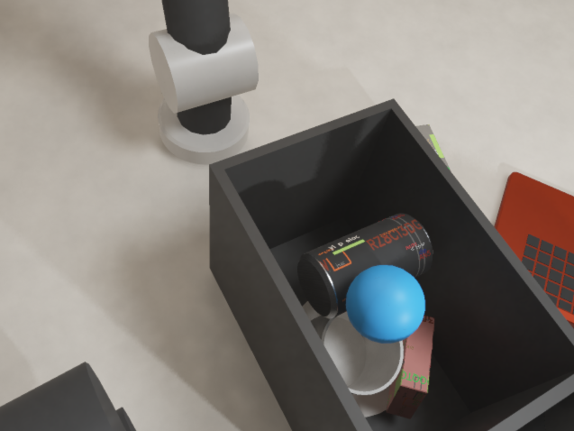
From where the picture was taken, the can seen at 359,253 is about 19 in away.
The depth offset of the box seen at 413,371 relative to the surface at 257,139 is -9 in.
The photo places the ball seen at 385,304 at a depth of 17 in.
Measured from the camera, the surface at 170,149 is 28 in away.
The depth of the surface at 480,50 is 36 in.
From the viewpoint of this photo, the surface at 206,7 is 22 in away.
